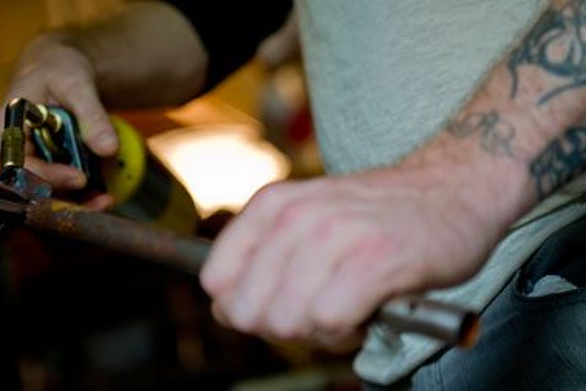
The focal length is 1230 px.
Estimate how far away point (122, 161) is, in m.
1.217
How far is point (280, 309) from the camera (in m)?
0.822
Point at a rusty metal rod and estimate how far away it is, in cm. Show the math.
Location: (200, 248)
Edge pixels: (30, 210), (475, 331)
Size in the image = √((475 - 30)² + (331 - 210)²) = 461 px
Actual size ≈ 34.0 cm
Depth = focal length · actual size / size in the image = 1230 · 34.0 / 461 = 90.7 cm
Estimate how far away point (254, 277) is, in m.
0.830
